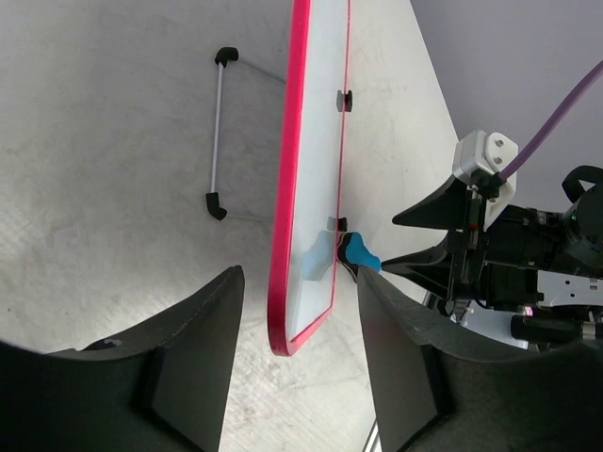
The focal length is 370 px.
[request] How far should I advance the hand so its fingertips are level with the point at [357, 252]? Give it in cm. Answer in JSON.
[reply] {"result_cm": 17.9}
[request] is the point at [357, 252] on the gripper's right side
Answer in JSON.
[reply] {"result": true}
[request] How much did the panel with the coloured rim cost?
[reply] Can't tell from the photo
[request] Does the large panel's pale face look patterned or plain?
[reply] Plain, smooth and slightly reflective
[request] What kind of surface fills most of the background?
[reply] A plain grey, flat surface
